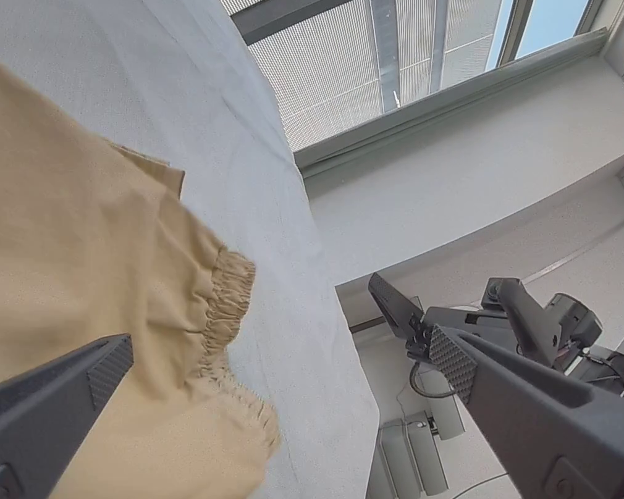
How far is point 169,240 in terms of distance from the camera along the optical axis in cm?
18.5

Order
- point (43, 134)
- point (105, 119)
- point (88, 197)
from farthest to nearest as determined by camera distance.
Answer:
point (105, 119) → point (88, 197) → point (43, 134)

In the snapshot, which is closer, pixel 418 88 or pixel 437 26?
pixel 437 26

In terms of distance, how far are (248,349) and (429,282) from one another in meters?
2.45

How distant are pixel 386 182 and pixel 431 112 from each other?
53.0cm

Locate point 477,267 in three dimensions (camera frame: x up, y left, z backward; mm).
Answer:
(-180, -1330, -2494)

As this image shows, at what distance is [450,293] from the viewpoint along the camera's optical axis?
99.35 inches

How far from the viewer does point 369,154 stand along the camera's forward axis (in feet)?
6.65

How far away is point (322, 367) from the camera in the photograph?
553 mm

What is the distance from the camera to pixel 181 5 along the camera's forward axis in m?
0.44

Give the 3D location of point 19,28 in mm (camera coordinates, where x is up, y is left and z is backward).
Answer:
(125, 178, -114)

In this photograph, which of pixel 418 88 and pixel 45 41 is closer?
pixel 45 41

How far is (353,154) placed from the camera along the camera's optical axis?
1.98 metres

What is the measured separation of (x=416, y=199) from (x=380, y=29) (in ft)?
3.40

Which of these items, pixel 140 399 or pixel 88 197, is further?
pixel 140 399

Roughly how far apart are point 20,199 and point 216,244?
0.14 metres

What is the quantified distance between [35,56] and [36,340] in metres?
0.17

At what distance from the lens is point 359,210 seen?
202.0 cm

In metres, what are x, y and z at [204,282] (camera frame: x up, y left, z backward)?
(-0.023, 0.069, -0.201)

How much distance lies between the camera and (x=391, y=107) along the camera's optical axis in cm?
193.6

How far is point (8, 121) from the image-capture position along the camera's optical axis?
0.09 metres

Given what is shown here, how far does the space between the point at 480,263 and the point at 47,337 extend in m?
2.80

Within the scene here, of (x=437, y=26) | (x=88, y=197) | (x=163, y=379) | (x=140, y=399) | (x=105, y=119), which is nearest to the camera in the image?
(x=88, y=197)
